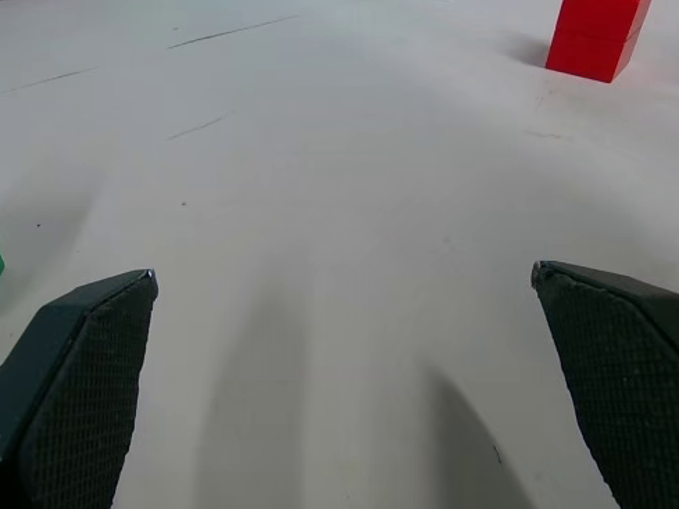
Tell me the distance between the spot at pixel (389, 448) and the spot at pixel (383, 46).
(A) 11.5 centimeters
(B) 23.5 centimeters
(B) 23.5 centimeters
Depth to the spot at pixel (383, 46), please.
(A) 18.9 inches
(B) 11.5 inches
(B) 11.5 inches
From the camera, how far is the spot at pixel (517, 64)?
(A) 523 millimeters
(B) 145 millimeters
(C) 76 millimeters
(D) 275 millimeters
(D) 275 millimeters
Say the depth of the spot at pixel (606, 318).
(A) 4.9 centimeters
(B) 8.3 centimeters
(B) 8.3 centimeters
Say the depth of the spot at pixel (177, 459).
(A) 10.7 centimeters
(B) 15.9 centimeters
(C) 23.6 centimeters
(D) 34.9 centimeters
(A) 10.7 centimeters
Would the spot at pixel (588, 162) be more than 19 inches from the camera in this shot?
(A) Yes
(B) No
(B) No
